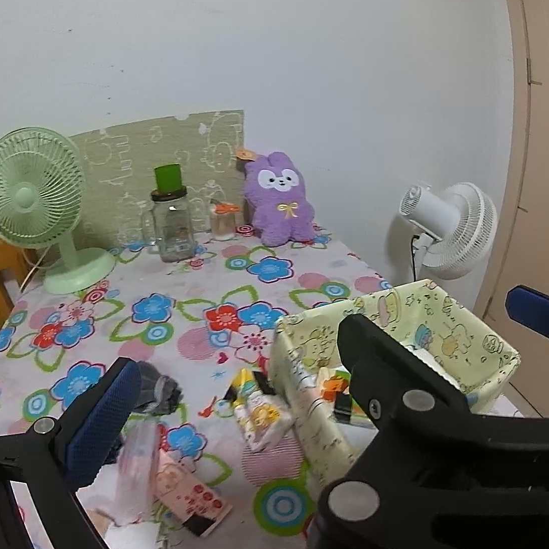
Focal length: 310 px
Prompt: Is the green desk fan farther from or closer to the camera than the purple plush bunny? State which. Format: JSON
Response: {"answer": "closer"}

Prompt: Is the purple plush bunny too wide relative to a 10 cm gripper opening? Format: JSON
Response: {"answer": true}

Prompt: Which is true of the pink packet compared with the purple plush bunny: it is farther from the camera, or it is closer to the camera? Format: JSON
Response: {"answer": "closer"}

